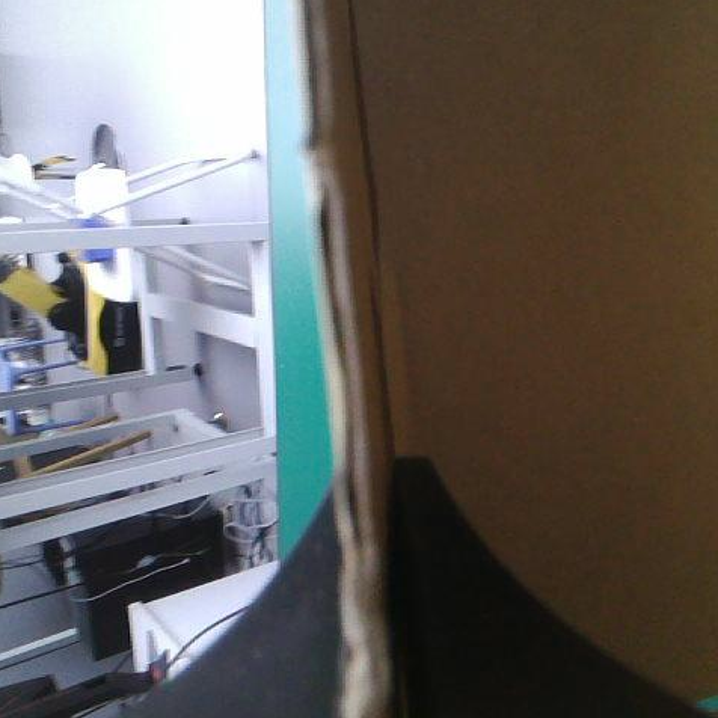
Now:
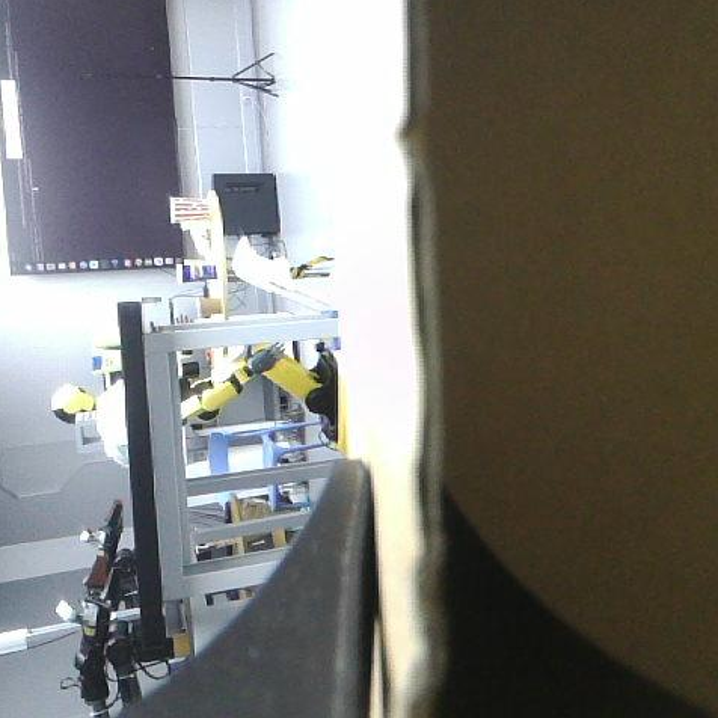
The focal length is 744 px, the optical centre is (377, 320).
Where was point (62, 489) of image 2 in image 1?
out of view
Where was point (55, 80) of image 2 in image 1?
out of view
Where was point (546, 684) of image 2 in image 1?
on the gripper
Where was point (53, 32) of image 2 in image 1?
out of view
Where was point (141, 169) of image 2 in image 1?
out of view
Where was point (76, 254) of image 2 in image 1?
out of view
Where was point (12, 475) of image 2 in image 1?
out of view
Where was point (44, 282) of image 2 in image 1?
out of view
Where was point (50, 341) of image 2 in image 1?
out of view
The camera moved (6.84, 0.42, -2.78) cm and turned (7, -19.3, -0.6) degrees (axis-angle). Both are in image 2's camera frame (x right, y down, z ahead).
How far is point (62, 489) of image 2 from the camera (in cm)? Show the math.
Same point in image 1: out of view, so can't triangulate
Estimated depth: about 464.8 cm
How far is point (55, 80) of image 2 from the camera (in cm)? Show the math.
Same point in image 1: out of view, so can't triangulate
Estimated depth: about 441.2 cm
